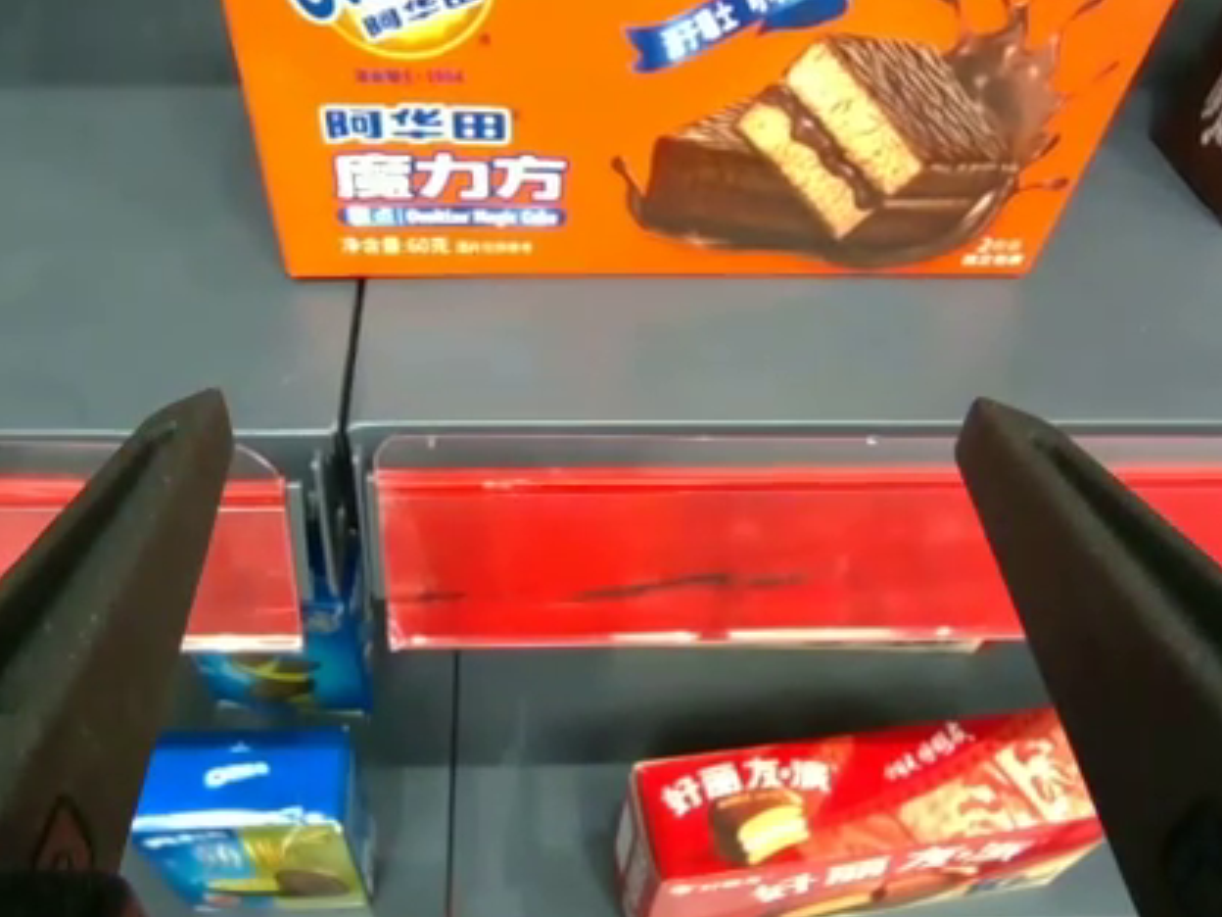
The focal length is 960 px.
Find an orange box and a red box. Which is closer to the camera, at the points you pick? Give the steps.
Orange box: pixel (677, 101), depth ≈ 18.3 cm
Red box: pixel (776, 836), depth ≈ 41.7 cm
Comparison: 18.3 < 41.7
Closer: orange box
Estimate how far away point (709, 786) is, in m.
0.430
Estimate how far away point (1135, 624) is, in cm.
8.7
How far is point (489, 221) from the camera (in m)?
0.205
